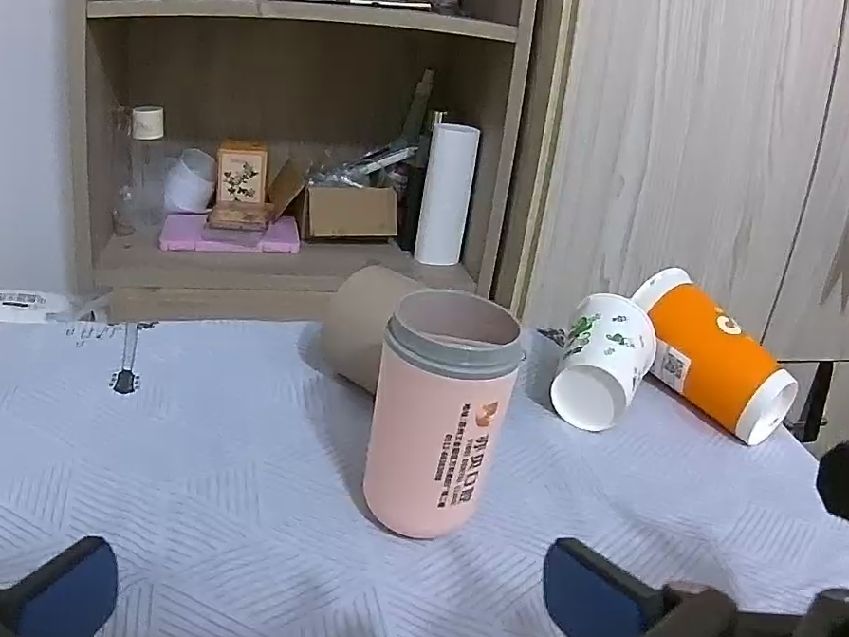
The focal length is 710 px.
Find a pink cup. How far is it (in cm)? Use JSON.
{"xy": [453, 348], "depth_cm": 28.8}
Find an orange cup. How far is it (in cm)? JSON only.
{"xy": [711, 362], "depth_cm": 45.4}
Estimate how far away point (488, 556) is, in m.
0.342
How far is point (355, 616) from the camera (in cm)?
30.3
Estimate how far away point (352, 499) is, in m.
0.371
